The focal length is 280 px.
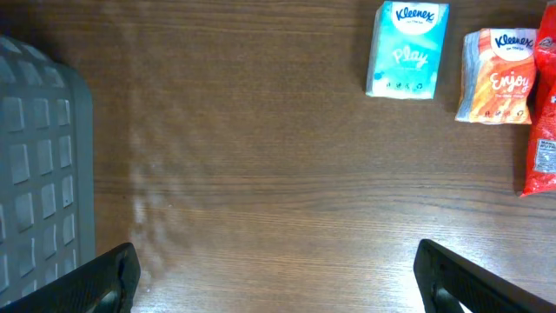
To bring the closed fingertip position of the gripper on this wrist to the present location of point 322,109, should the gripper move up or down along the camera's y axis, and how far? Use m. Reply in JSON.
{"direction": "up", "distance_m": 0.079}

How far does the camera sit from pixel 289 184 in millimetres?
288

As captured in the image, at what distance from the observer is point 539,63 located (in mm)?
221

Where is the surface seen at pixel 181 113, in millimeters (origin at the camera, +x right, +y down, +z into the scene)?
(-98, -44, 283)

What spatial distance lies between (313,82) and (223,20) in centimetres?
10.2

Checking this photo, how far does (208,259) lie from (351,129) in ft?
0.677

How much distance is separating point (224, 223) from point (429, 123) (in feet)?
0.749

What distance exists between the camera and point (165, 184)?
298 mm

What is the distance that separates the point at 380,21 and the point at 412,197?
0.549ft

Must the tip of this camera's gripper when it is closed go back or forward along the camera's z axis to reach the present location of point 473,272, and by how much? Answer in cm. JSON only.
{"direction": "back", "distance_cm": 2.4}

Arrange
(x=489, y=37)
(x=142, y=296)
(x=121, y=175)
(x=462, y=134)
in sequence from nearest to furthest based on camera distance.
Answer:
(x=489, y=37) → (x=462, y=134) → (x=121, y=175) → (x=142, y=296)

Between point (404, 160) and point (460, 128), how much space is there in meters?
0.059

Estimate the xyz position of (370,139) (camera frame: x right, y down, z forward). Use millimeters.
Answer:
(89, -17, 273)

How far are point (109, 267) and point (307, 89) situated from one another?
8.89 inches

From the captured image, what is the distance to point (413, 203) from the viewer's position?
281mm

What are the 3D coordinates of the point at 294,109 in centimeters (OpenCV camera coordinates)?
(1.6, -4.6, 27.4)

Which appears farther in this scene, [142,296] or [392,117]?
[142,296]

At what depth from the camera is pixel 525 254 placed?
11.07 inches

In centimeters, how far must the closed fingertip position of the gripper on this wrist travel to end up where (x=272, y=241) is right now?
21.2

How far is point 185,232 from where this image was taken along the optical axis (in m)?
0.306

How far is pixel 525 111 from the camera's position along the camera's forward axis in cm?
23.2

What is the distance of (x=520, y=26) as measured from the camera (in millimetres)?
245

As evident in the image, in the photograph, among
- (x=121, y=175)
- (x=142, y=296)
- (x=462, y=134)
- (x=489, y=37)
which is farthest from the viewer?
(x=142, y=296)

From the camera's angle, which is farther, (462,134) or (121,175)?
(121,175)

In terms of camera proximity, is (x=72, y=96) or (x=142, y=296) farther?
(x=142, y=296)

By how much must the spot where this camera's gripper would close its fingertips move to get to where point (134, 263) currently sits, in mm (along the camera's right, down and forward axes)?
(-47, 2, -2)

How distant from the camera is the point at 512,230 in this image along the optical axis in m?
0.278
